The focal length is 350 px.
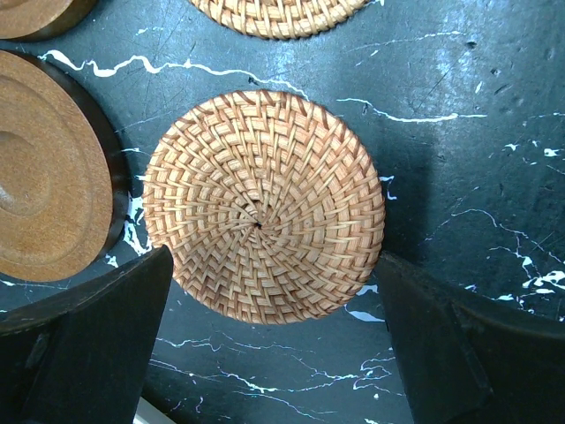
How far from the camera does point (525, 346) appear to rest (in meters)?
0.060

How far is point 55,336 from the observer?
0.073 meters

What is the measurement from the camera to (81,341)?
0.083 meters

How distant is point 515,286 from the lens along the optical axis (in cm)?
14.4

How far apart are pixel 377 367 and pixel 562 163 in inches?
4.65

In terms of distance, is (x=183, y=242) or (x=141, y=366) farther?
(x=183, y=242)

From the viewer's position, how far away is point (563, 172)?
127mm

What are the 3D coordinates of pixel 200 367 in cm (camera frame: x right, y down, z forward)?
(-4.2, 8.5, 19.1)

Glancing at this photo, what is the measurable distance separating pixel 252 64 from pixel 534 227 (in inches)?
5.03

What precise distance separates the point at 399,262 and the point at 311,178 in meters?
0.045

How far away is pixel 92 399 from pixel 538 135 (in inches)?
6.52

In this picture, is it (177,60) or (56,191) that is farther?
(56,191)

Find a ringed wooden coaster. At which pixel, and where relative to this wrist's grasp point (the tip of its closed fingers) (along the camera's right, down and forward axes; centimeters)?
(48, 168), offset (-10.1, -4.0, 0.7)

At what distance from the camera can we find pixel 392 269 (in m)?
0.128

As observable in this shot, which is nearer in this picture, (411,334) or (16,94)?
(411,334)

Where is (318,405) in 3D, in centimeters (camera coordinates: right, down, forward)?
(2.3, 10.3, 18.5)

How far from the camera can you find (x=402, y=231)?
0.145m

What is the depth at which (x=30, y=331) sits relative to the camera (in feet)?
0.216

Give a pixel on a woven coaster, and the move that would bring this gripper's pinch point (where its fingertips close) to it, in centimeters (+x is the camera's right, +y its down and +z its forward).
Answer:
(263, 225), offset (-0.3, -1.4, -1.0)
